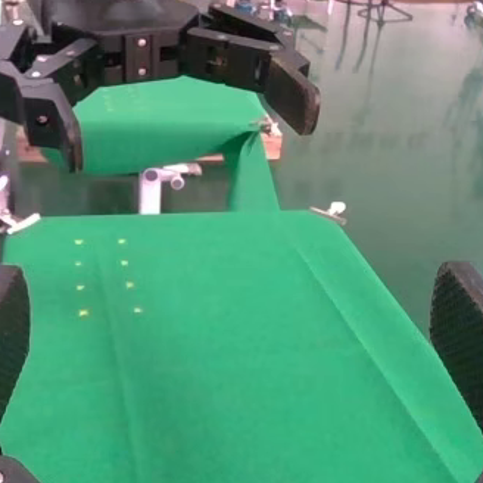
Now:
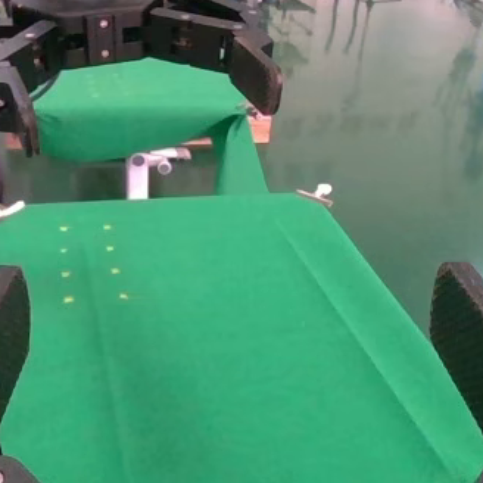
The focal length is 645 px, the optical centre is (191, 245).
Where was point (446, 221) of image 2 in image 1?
[456, 241]
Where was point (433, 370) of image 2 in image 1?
[447, 389]
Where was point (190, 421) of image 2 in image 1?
[204, 436]
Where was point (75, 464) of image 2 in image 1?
[89, 477]
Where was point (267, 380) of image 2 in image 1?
[280, 396]
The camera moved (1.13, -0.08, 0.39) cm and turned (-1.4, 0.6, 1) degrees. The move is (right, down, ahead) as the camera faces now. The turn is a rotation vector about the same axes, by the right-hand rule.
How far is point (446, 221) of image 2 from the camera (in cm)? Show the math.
Same point in image 1: (456, 241)
Lens distortion: small
Without the rotation = (456, 241) rotated by (1.4, -0.6, -1) degrees = (448, 221)
Disparity in x = 448 - 446 = 2 px, too small to triangulate
Estimated depth ≈ 227.3 cm
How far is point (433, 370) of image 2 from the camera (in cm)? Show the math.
Same point in image 1: (447, 389)
Lens distortion: small
Without the rotation = (447, 389) rotated by (1.4, -0.6, -1) degrees = (440, 368)
Disparity in x = 440 - 433 = 7 px, too small to triangulate
Estimated depth ≈ 76.3 cm
